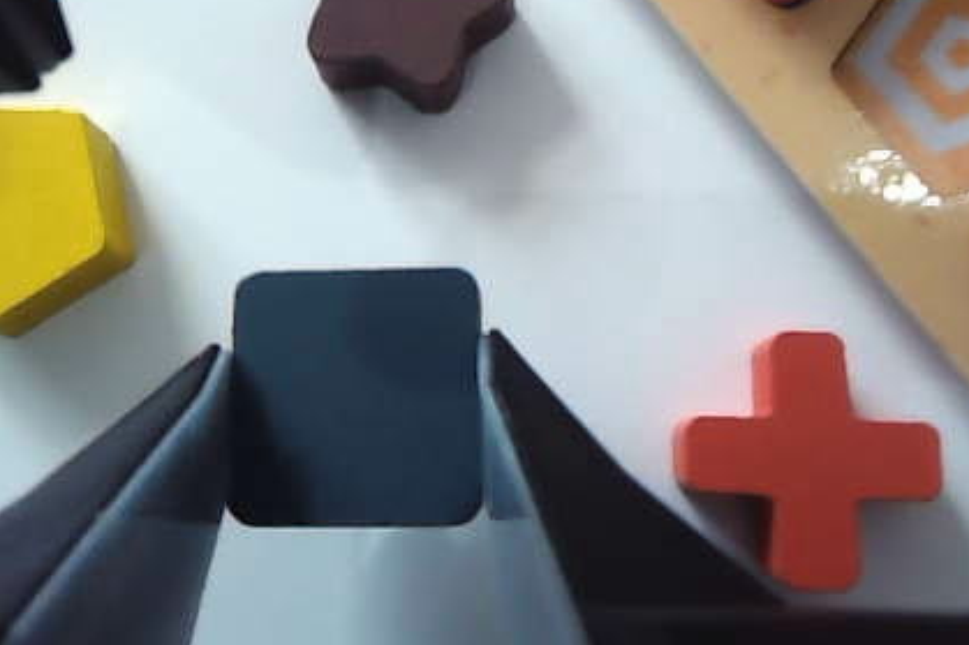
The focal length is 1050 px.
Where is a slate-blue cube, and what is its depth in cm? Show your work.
Pixel: (357, 396)
Edges: (356, 271), (356, 528)
Size in the image = 528 - 271 = 257 px
Actual size ~ 2.7 cm
Distance = focal length * actual size / size in the image = 1050 * 2.7 / 257 = 11.0 cm
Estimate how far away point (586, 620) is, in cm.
6.0
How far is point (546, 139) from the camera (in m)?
0.17
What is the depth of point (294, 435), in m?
0.11
